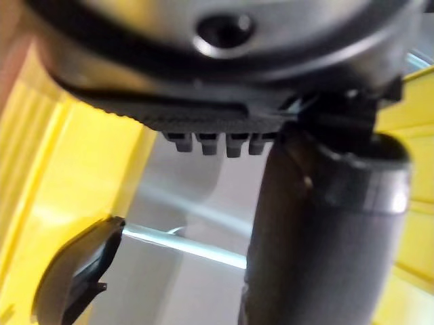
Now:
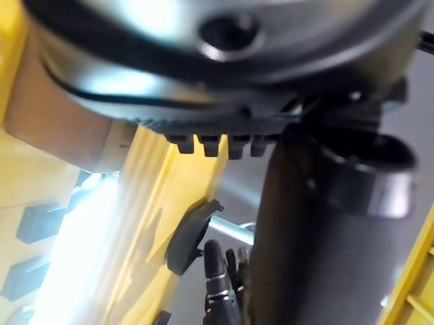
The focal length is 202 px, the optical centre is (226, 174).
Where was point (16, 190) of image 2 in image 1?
out of view
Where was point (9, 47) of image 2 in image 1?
out of view
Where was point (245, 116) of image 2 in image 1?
on the gripper
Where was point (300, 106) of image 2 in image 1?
on the gripper
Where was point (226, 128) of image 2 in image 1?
on the gripper
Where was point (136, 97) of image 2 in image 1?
on the gripper
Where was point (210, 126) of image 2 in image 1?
on the gripper
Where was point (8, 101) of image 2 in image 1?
out of view
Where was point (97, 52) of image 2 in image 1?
on the gripper
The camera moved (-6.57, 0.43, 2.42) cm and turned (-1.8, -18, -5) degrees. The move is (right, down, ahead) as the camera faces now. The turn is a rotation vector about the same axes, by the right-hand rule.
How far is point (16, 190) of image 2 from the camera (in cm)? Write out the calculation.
Match in image 1: out of view, so can't triangulate
Depth ≈ 61.6 cm
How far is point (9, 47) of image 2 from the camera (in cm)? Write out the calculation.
Match in image 1: out of view, so can't triangulate
Depth ≈ 44.9 cm
